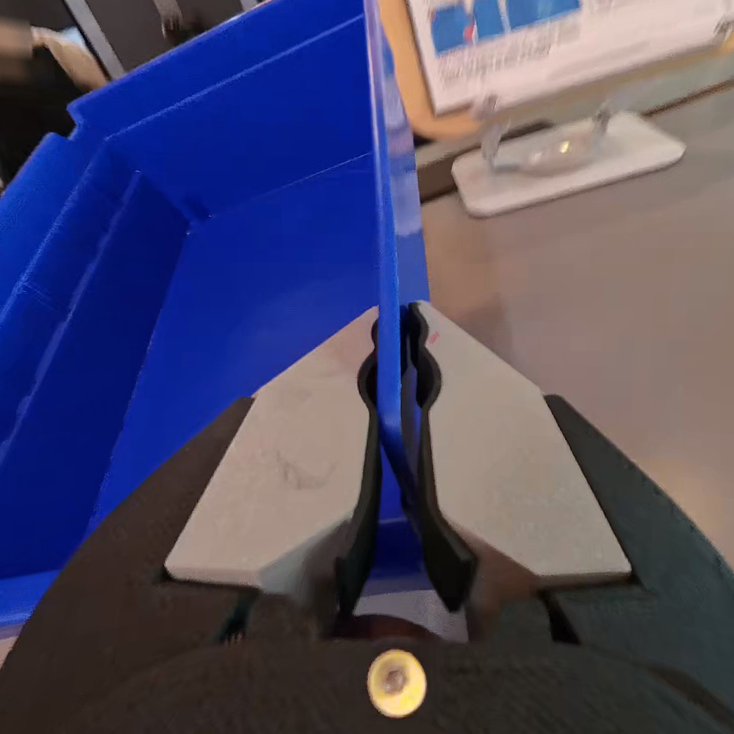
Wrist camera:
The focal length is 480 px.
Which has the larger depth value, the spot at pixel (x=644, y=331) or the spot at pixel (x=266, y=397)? The spot at pixel (x=644, y=331) lies farther out.
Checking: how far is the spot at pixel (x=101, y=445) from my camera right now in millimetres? About 256 mm from the camera.
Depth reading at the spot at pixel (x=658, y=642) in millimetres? I'd estimate 56 mm.
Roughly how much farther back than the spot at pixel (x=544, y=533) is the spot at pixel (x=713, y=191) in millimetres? The spot at pixel (x=713, y=191) is farther by 335 mm.
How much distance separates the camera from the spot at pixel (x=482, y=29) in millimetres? About 383 mm.
